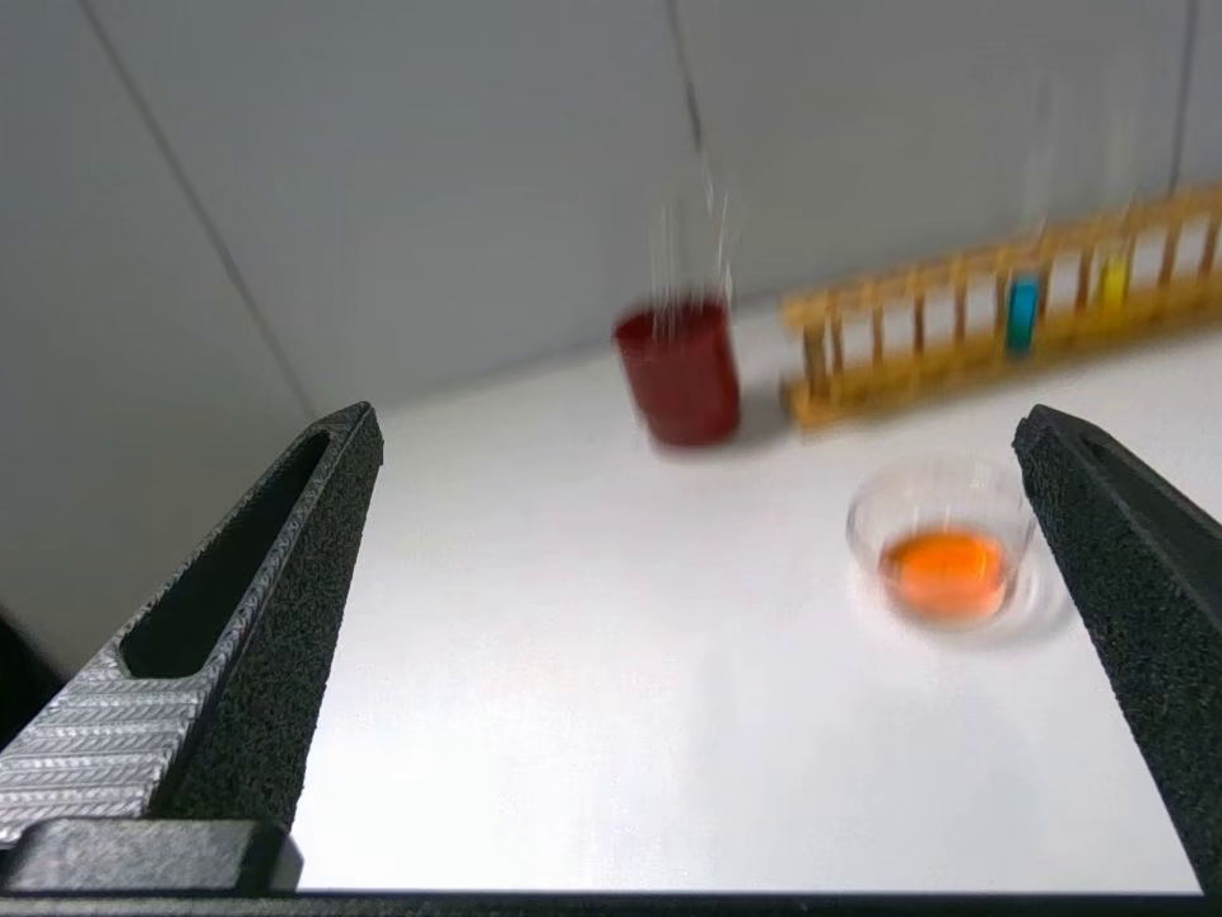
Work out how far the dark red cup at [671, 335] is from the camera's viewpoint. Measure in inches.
22.7in

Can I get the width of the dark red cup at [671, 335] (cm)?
7.1cm

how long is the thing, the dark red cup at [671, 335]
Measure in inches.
4.1in

